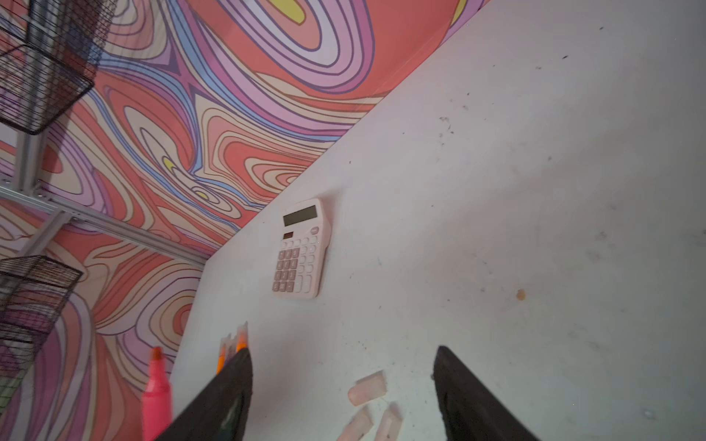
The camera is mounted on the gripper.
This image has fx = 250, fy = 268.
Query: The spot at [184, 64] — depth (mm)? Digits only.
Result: 456
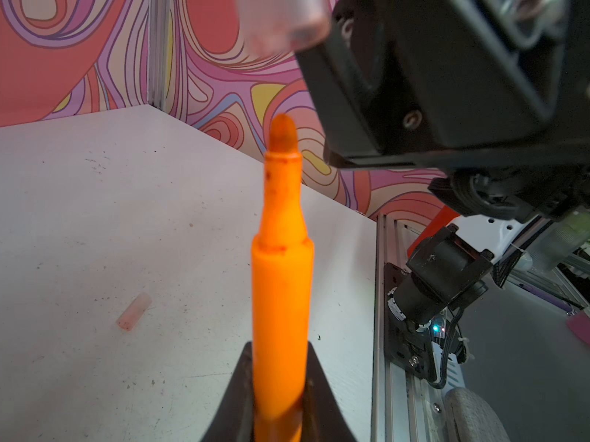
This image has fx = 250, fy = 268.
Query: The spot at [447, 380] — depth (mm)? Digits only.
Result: 360
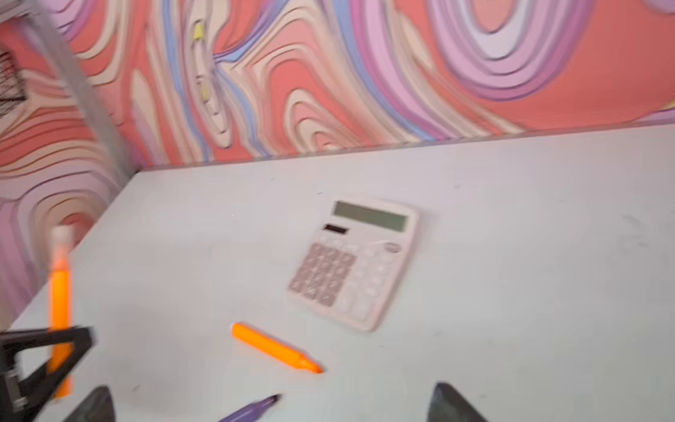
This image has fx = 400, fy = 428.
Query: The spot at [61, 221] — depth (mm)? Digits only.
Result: 701
